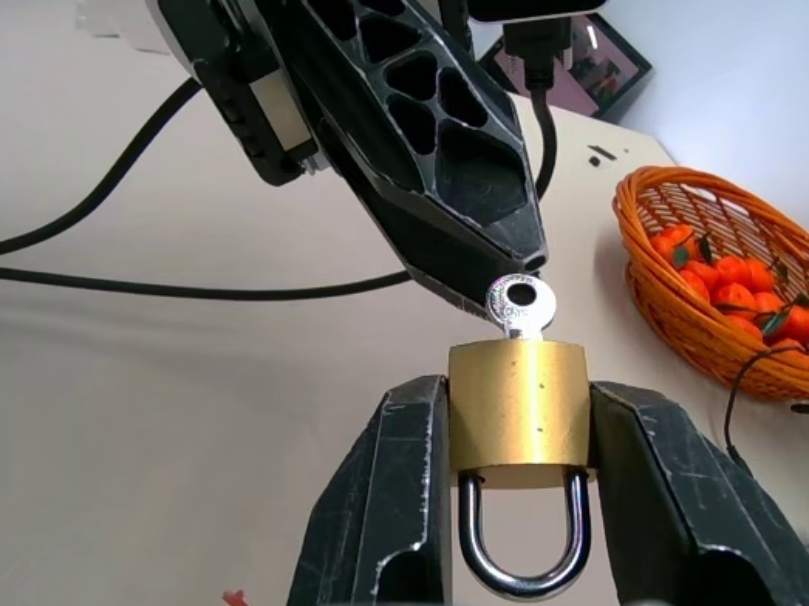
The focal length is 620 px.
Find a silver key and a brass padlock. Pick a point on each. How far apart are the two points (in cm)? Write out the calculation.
Silver key: pixel (520, 300), depth ≈ 10.7 cm
Brass padlock: pixel (520, 393), depth ≈ 9.8 cm
Offset across the image ≈ 1.6 cm
Depth offset = 10.7 - 9.8 = 0.9 cm
Total distance = √(offset across the image² + depth offset²) = √(1.6² + 0.9²) = 1.8 cm
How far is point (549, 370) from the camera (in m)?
0.101
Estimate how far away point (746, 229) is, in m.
0.633
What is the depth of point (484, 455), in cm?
9.5
